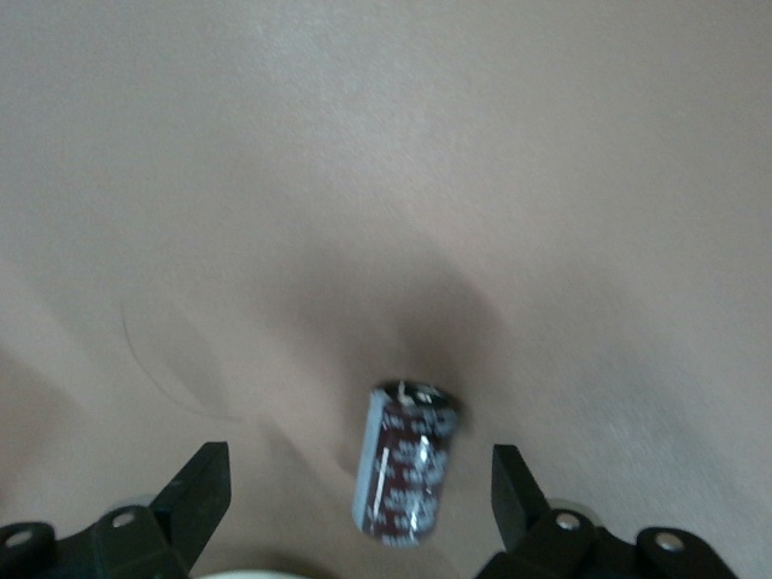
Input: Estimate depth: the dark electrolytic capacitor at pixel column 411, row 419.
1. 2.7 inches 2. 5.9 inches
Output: 2.
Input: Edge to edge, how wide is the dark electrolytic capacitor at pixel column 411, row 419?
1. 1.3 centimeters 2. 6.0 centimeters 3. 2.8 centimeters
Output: 3.
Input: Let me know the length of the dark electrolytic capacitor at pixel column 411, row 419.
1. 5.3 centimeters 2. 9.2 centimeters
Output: 1.
